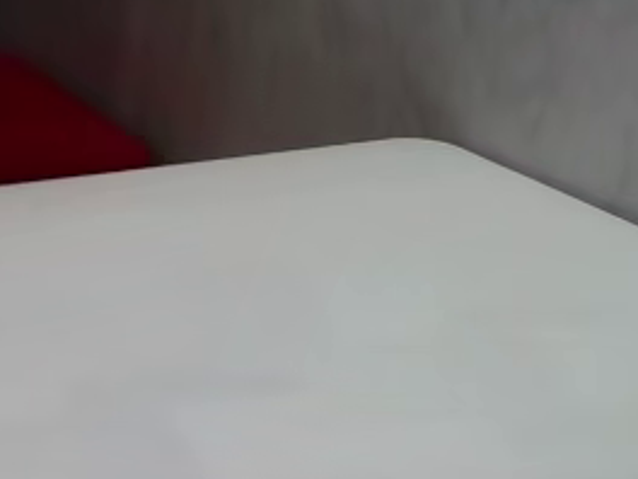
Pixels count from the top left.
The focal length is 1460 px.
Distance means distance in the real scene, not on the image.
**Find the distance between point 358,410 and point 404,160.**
31.4 centimeters

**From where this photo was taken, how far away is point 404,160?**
82.9 centimeters

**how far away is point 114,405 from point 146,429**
2.1 centimeters

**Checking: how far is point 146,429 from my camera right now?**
51.3 centimeters

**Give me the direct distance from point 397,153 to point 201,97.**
33.8 centimeters

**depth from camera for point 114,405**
52.8 centimeters

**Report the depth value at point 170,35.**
117.5 centimeters

